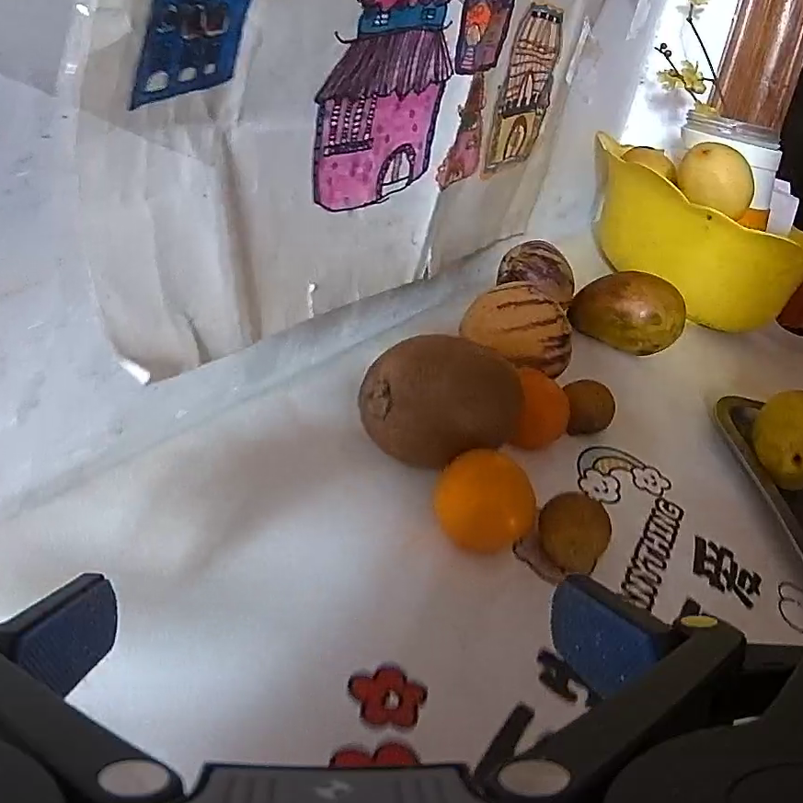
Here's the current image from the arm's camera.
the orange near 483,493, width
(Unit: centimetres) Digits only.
3.4
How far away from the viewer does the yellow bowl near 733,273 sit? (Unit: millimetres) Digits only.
420
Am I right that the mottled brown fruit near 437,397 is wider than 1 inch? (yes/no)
yes
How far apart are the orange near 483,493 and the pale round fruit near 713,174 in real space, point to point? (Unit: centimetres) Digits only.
31.9
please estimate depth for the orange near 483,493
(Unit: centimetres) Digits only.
22.0
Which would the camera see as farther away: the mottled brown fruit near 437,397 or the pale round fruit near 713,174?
pale round fruit
